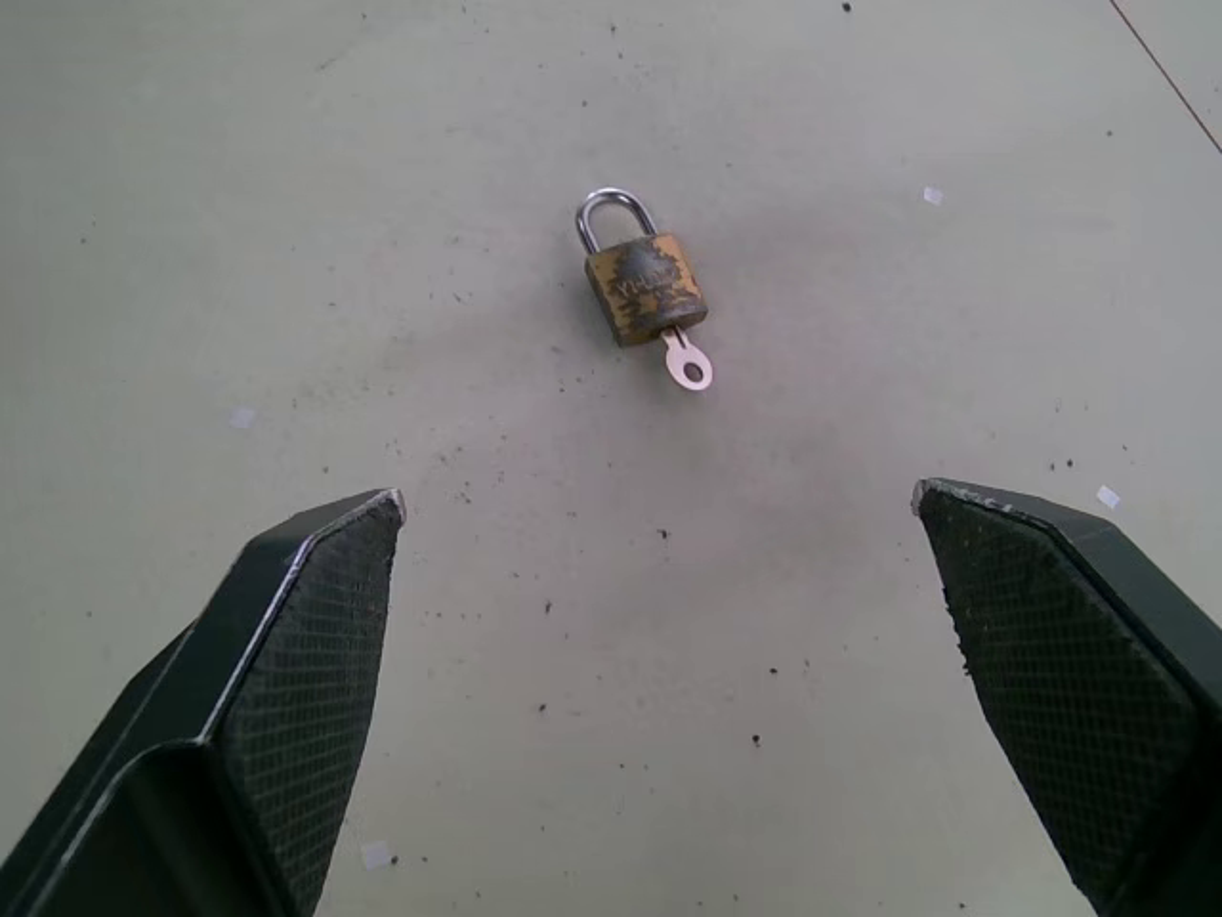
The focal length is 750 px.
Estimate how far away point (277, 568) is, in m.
0.071
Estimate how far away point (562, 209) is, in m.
0.200
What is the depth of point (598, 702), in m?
0.159
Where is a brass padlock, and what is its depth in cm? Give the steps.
Location: (642, 281)
Edge pixels: (604, 310), (691, 271)
Apparent size = sqrt((691 - 604)**2 + (310 - 271)**2) = 95 px
Real size ~ 2.4 cm
Distance from the camera = focal length * real size / apparent size = 750 * 2.4 / 95 = 18.9 cm
